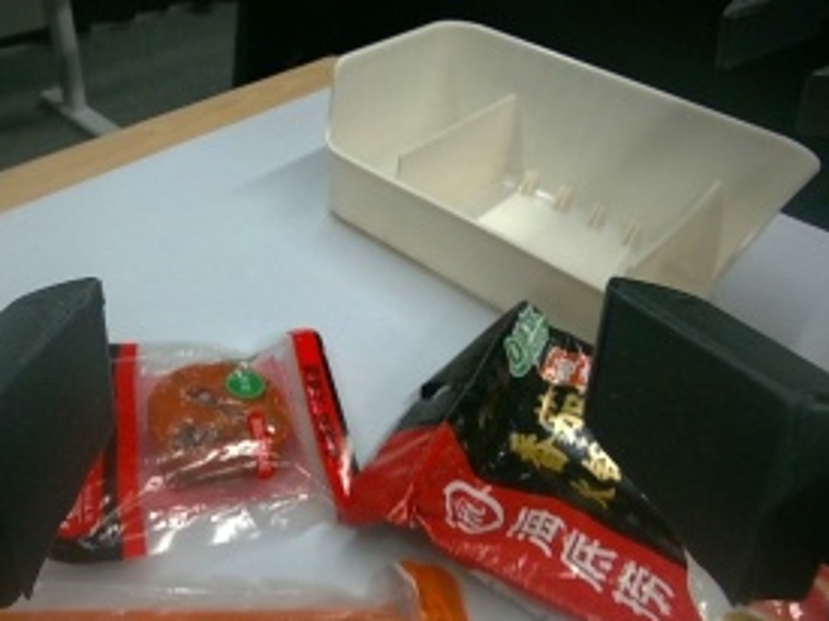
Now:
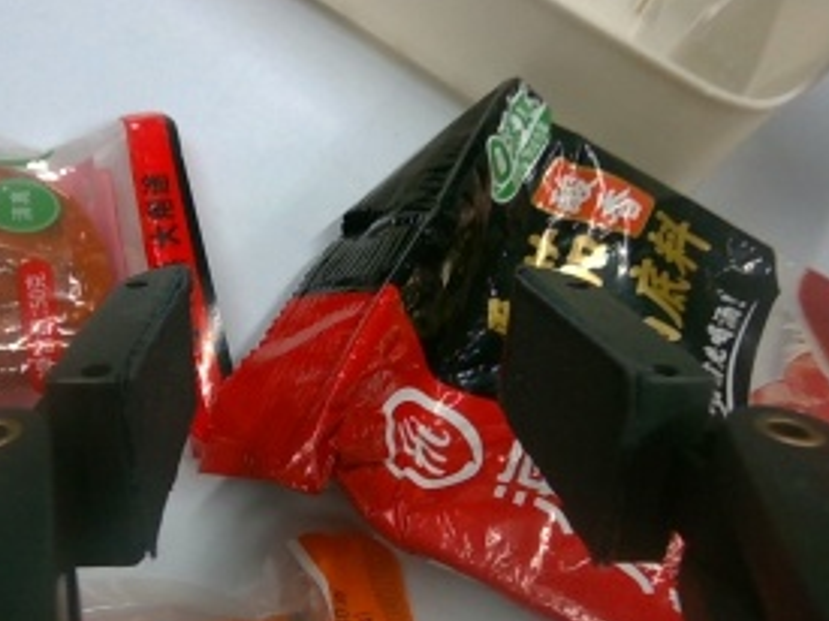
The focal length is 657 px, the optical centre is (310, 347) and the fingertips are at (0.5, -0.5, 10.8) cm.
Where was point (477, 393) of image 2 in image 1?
[501, 486]
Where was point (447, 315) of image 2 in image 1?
[483, 441]
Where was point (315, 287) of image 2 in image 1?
[404, 427]
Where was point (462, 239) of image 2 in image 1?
[492, 399]
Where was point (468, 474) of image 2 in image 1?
[495, 527]
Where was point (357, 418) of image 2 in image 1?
[429, 491]
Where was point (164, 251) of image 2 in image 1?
[319, 407]
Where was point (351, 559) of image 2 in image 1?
[429, 576]
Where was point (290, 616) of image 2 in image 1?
[395, 601]
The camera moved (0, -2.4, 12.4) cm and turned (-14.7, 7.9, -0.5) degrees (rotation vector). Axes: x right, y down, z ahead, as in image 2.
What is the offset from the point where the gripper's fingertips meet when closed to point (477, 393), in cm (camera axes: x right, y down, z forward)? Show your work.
In image 1: (501, 486)
Lens distortion: small
With the camera's turn undone = (501, 486) rotated by (14.7, -7.9, 0.5) degrees = (402, 315)
Parallax in y = 315 - 393 = -78 px
Pixels from centre = 315 - 347 = -32 px
Depth = (focal length * move down - pixels from centre * move ahead) / parallax = (657 * (-2.4) - (-32) * 12.4) / (-78) = (-1576.8 - (-396.8)) / (-78) = -1180 / (-78) = 15.1 cm
Right of the camera = (x - centre x) * depth / focal length = (477 - 310) * 15.1 / 657 = 3.8 cm
Down from the camera = (y - centre y) * depth / focal length = (393 - 347) * 15.1 / 657 = 1.1 cm
From the fingertips = (right, down, depth) - fingertips = (3.8, 1.1, 15.1) - (0.5, -0.5, 10.8) = (3.3, 1.6, 4.3) cm
Would the fingertips close on that exact spot? no
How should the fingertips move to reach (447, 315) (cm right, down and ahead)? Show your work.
In image 1: (483, 441)
Lens distortion: small
With the camera's turn undone = (483, 441) rotated by (14.7, -7.9, 0.5) degrees = (388, 272)
Parallax in x = 388 - 447 = -59 px
Pixels from centre = 388 - 310 = 78 px
Depth = (focal length * move right - pixels from centre * move ahead) / parallax = (657 * 0 - 78 * 12.4) / (-59) = (0 - 967.2) / (-59) = -967.2 / (-59) = 16.4 cm
Right of the camera = (x - centre x) * depth / focal length = (447 - 310) * 16.4 / 657 = 3.4 cm
Down from the camera = (y - centre y) * depth / focal length = (315 - 347) * 16.4 / 657 = -0.8 cm
From the fingertips = (right, down, depth) - fingertips = (3.4, -0.8, 16.4) - (0.5, -0.5, 10.8) = (2.9, -0.3, 5.6) cm
Would the fingertips close on that exact spot? no
